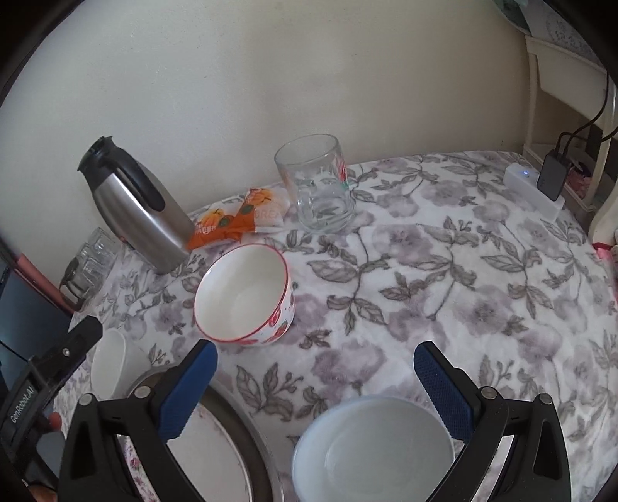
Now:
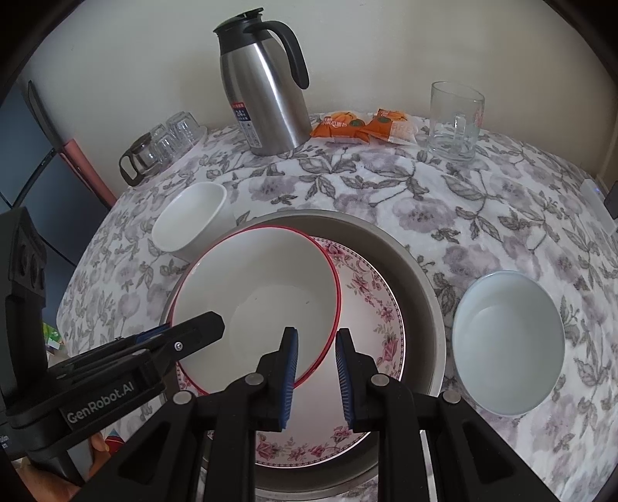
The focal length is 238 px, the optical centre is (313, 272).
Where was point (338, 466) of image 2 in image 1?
out of view
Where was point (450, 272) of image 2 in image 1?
[321, 383]
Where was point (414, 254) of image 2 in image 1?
[282, 372]
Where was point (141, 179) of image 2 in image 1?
[82, 302]
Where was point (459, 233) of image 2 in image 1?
[330, 332]
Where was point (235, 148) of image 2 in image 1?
[142, 265]
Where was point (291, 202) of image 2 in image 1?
[181, 331]
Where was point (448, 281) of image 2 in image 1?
[318, 395]
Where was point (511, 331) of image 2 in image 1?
[390, 441]
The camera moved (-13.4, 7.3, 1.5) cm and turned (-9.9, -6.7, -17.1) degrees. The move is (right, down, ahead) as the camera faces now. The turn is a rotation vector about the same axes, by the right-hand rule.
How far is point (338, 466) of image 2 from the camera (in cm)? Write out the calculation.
Match in image 1: out of view, so can't triangulate
Depth by eye ≈ 11.0 cm
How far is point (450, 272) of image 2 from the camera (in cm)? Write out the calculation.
Match in image 1: (321, 383)
Lens distortion: too large to triangulate
Depth by eye ≈ 21.4 cm
